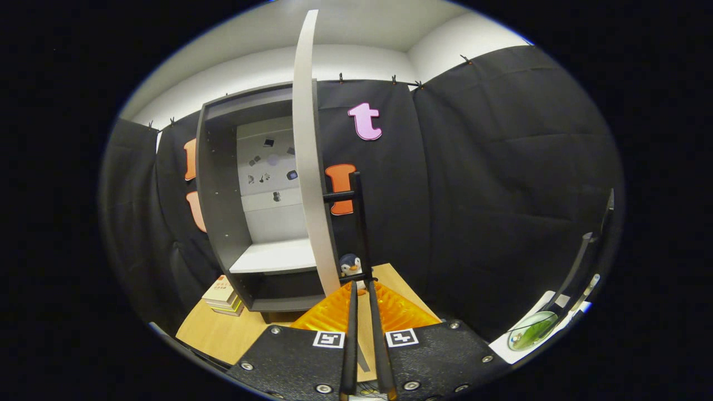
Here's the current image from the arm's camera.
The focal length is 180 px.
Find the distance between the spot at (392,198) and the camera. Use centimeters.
About 98.6 cm

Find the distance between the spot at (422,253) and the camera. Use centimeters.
About 108.1 cm

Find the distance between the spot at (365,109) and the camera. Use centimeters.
About 89.5 cm

